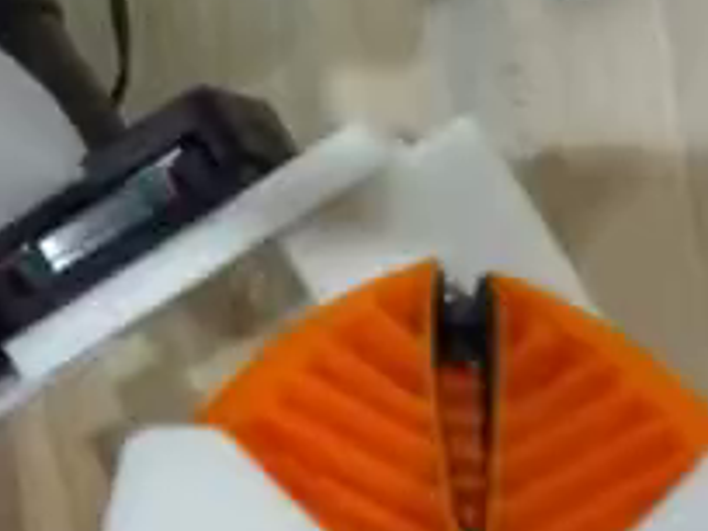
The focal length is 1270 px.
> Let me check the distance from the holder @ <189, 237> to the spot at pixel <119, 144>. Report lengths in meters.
Close to 0.019 m.
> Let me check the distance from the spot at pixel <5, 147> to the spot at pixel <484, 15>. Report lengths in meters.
Close to 0.216 m.
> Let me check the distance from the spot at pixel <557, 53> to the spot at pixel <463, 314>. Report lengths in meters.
Close to 0.209 m.
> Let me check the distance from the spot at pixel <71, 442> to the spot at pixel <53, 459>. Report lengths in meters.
Close to 0.009 m.
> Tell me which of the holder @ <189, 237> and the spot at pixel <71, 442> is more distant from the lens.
Looks like the spot at pixel <71, 442>.
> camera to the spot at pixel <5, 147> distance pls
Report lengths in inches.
Around 7.8 in.
